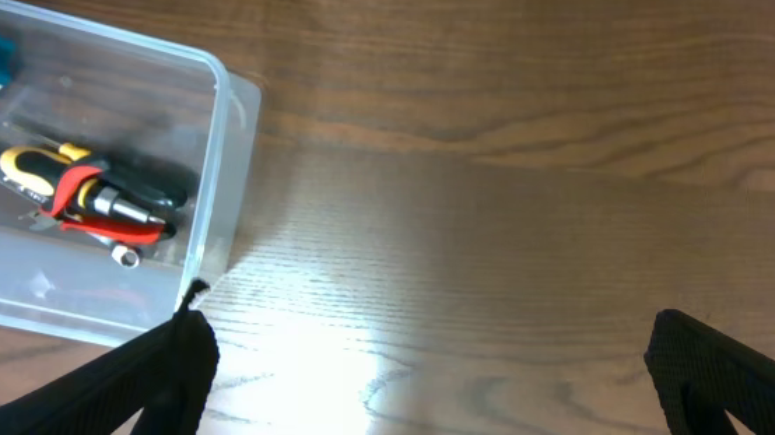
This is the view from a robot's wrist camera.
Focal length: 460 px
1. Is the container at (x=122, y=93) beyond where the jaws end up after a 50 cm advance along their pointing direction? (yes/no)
No
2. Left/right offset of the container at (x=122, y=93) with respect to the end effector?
Left: 24.0 cm
